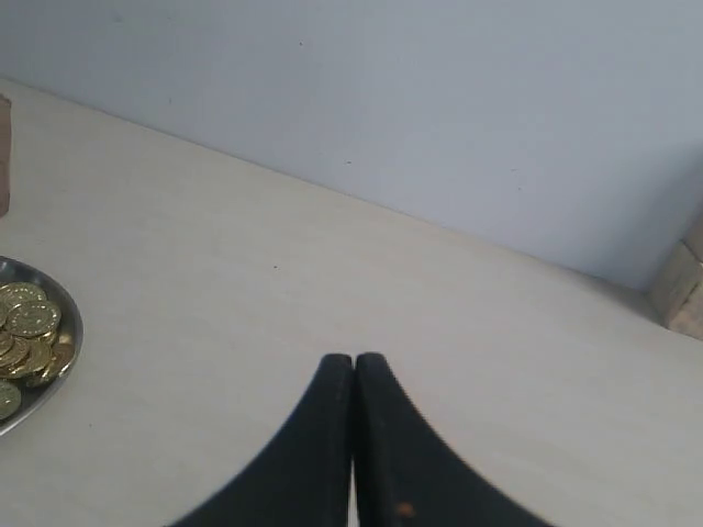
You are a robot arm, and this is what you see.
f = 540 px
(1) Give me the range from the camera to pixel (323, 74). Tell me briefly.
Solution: Pixel (323, 74) is at a depth of 24.5 in.
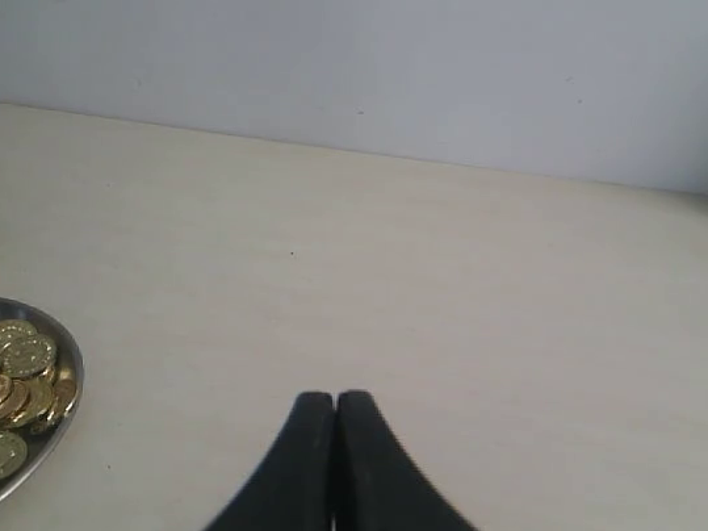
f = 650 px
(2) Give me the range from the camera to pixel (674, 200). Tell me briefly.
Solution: Pixel (674, 200) is at a depth of 25.2 in.
